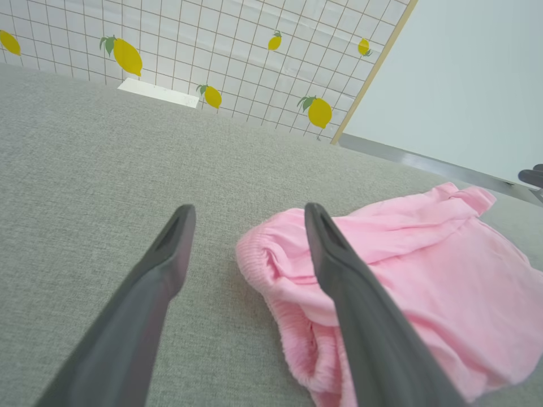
Give a pixel on the lemon-printed grid panel, and its distance along the optical axis in m.
(216, 45), 0.714 m
From the camera, how far is the pale wall at pixel (488, 73)?
The depth is 0.951 m.
What depth does the camera see the spot at (108, 64) at?
It's 0.727 m away.
